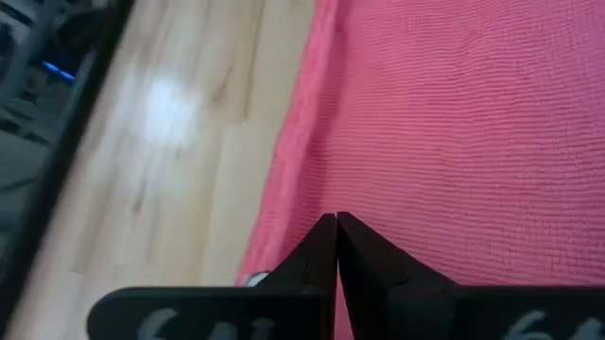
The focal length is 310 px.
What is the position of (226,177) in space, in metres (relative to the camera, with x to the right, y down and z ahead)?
(-0.048, 0.002, 0.187)

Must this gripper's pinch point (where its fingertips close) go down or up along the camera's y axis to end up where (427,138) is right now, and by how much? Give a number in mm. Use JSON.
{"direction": "up", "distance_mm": 34}

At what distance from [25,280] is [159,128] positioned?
0.192 meters

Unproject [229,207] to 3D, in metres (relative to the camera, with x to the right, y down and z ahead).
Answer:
(-0.044, 0.020, 0.176)

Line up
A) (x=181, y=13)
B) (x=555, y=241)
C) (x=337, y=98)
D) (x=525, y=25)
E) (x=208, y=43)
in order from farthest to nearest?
(x=181, y=13) → (x=208, y=43) → (x=337, y=98) → (x=525, y=25) → (x=555, y=241)

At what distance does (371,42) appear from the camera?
163 mm

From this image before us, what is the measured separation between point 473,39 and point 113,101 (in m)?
0.342

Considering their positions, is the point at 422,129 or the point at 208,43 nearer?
the point at 422,129

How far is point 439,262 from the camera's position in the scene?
0.109 m

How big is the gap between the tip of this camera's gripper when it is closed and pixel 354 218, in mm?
12

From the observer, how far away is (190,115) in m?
0.235

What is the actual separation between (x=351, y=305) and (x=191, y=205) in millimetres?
140

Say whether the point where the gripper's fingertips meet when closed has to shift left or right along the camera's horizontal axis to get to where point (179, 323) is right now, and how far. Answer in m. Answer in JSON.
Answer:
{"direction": "left", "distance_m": 0.025}

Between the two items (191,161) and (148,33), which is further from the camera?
(148,33)

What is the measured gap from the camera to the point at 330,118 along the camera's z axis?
159 millimetres

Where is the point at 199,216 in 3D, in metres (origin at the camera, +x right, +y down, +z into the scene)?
(-0.064, 0.027, 0.187)

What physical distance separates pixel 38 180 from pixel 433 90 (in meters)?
0.374

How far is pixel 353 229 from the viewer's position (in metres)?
0.090

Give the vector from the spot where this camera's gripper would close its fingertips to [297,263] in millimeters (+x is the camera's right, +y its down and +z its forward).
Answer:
(-12, 1, -42)

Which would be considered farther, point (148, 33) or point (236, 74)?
point (148, 33)

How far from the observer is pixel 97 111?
0.342 meters

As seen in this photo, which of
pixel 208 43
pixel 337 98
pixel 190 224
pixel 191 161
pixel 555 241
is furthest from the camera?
pixel 208 43

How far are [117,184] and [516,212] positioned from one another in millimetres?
278

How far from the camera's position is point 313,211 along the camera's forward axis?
5.68 inches

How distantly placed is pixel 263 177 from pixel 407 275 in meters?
0.119

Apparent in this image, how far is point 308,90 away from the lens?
17.3 centimetres

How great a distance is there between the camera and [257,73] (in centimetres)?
20.9
